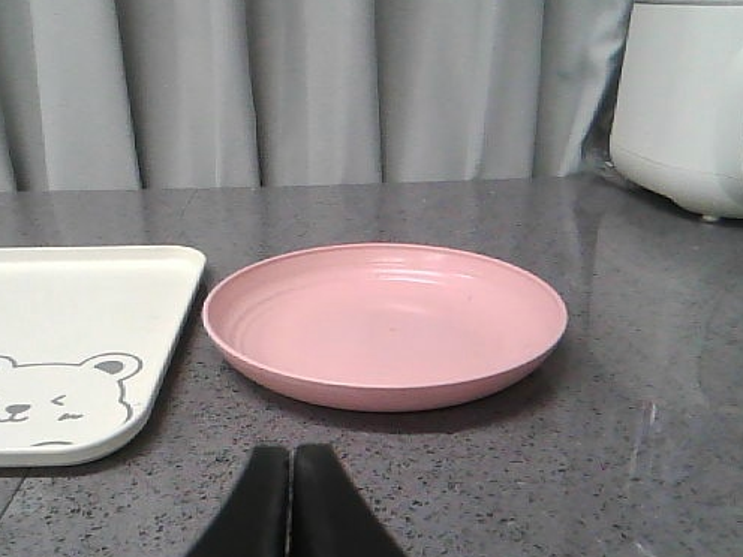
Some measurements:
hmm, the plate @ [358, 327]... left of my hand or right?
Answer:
Going by the photo, right.
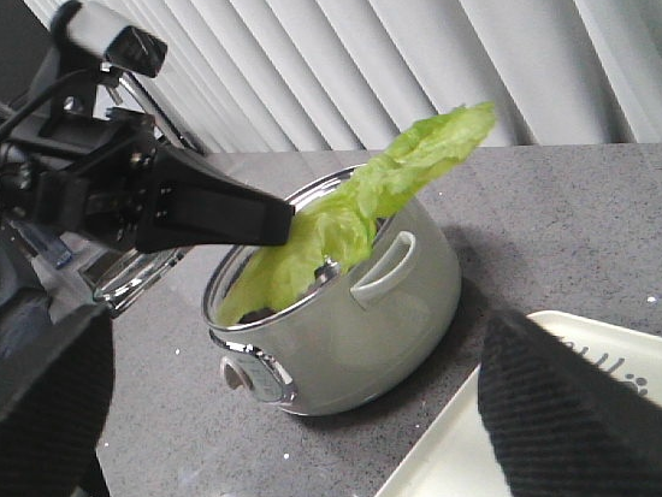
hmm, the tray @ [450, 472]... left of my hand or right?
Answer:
Going by the photo, right.
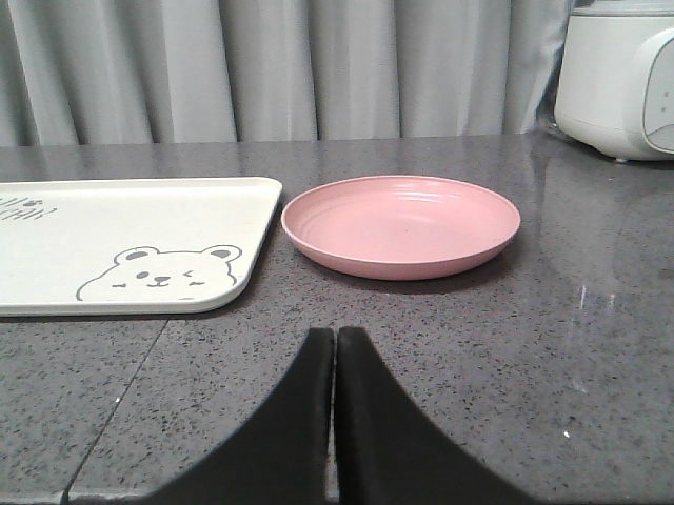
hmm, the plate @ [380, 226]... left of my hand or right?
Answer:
Going by the photo, right.
